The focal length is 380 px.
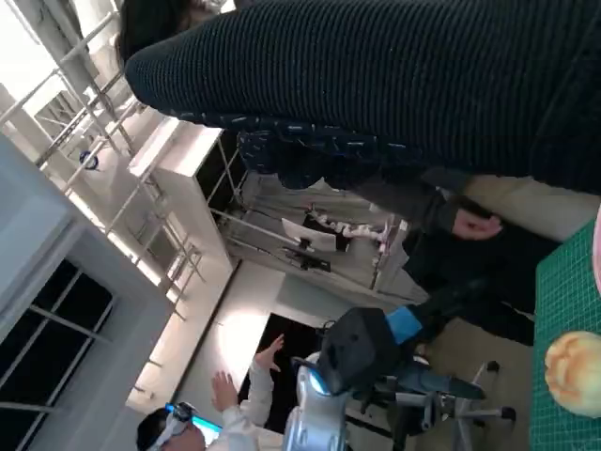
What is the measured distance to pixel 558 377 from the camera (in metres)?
0.35

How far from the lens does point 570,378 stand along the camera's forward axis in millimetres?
339

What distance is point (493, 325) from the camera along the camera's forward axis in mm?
1376
